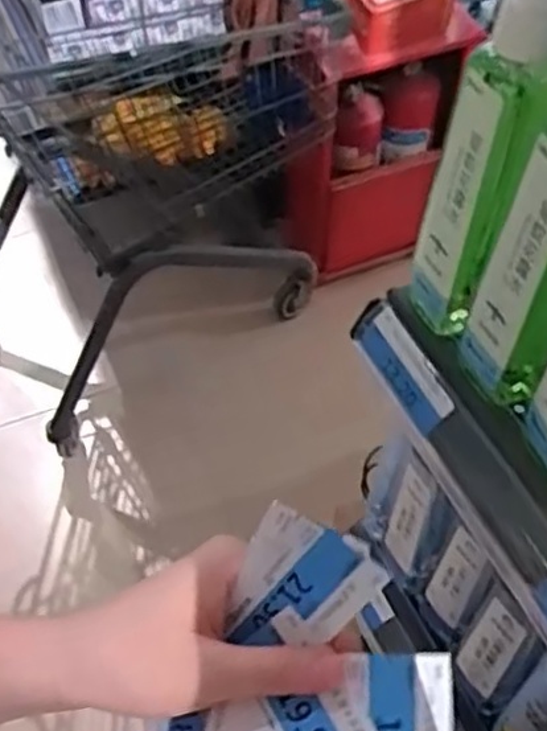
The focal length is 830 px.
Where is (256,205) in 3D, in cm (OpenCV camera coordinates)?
(-4.3, -34.5, 195.2)

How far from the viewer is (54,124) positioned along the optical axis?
171.4 centimetres

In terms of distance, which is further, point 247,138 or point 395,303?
point 247,138

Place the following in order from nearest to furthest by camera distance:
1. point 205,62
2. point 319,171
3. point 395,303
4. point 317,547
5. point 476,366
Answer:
point 317,547, point 476,366, point 395,303, point 205,62, point 319,171

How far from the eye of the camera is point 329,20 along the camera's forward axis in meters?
1.517

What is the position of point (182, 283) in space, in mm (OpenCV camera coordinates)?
(-212, -177, 1955)

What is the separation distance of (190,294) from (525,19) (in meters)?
1.625

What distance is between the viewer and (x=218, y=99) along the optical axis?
1.792m

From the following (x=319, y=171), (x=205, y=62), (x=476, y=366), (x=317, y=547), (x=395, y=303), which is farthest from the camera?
(x=319, y=171)

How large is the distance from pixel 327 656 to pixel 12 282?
1.909 meters

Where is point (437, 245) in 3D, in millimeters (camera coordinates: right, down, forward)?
(85, -59, 456)

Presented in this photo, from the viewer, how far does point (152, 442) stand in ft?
6.051

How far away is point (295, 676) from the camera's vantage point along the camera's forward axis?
0.296 meters

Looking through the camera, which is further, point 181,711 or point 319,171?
point 319,171

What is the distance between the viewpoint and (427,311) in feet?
1.599

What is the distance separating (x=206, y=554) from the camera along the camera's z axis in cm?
31.9

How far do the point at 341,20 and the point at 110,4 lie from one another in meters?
0.485

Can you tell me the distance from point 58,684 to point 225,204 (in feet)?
5.586

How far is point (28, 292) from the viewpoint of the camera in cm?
206.9

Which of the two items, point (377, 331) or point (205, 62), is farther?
point (205, 62)

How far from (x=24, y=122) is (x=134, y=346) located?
525 mm

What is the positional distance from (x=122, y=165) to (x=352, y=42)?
526 millimetres

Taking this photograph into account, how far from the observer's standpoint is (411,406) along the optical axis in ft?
1.562
